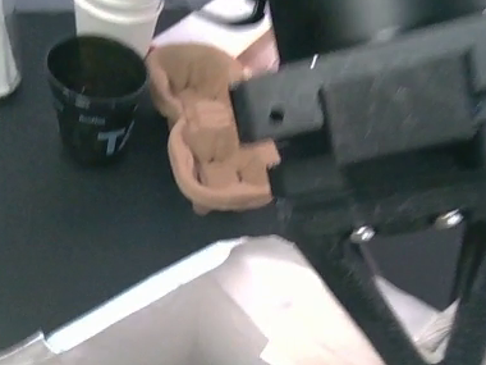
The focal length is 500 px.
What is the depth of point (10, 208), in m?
0.452
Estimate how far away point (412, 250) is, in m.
0.563
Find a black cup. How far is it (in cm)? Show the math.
Location: (96, 74)
Edges: (89, 36), (115, 159)
Span in pixels = √((115 - 89)² + (159 - 36)²) = 126 px
Physical span ≈ 11.4 cm
Depth = focal length · physical span / span in pixels = 500 · 11.4 / 126 = 45.2 cm
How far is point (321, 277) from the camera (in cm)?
13.8
